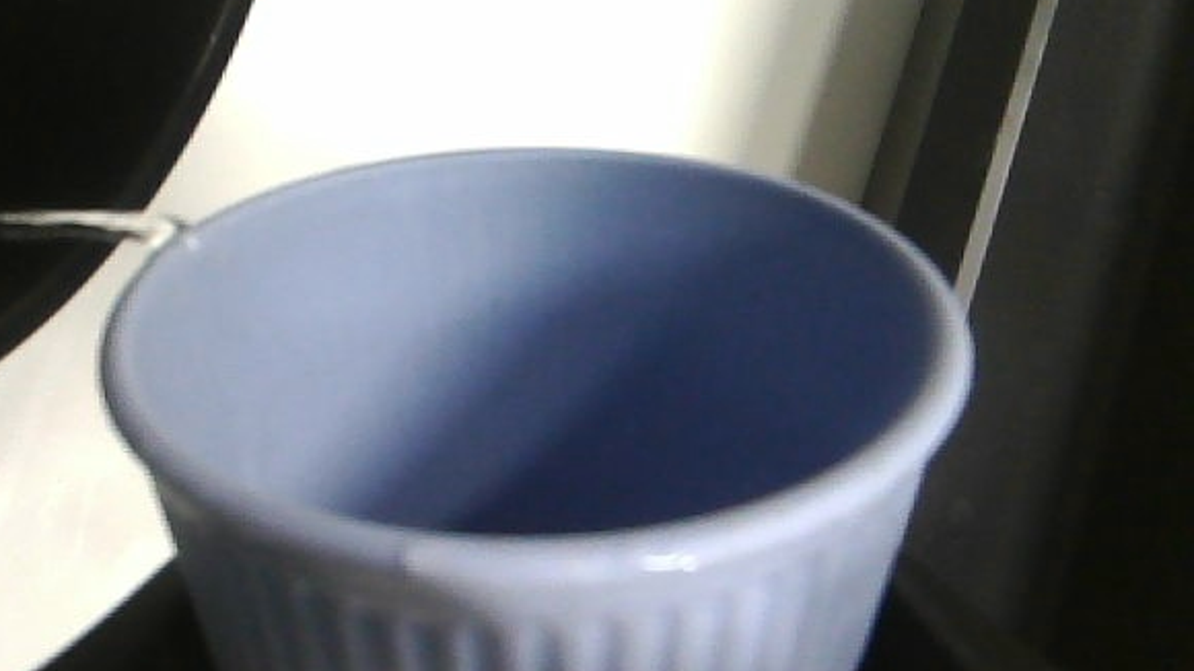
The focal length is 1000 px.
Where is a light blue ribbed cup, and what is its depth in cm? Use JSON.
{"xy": [538, 445], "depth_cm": 14.7}
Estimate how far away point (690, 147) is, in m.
0.400
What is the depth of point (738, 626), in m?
0.073
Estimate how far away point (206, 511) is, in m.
0.072
